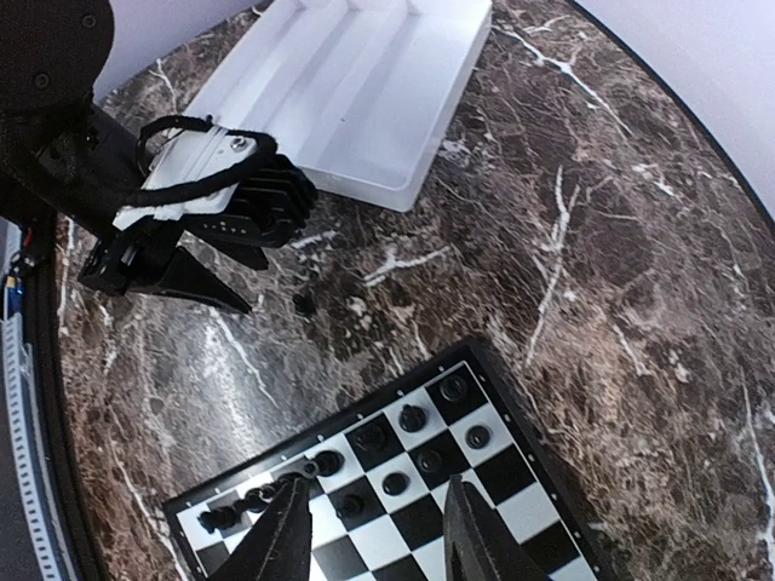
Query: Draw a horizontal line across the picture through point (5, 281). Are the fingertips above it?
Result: No.
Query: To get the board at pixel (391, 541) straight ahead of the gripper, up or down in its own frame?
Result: Down.
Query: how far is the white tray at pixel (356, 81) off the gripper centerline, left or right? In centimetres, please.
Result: Left: 2.2 cm.
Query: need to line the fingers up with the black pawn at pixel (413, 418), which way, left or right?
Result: Right.
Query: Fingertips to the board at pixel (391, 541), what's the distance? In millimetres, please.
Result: 186 mm.
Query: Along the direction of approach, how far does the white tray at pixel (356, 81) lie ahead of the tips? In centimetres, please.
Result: 37.9 cm.
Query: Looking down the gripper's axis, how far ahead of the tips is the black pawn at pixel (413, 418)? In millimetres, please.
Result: 133 mm.
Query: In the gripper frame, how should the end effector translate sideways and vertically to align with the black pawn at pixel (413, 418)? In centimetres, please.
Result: Right: 2.3 cm / down: 9.5 cm.
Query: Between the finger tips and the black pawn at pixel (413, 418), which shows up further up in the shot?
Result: The black pawn at pixel (413, 418).
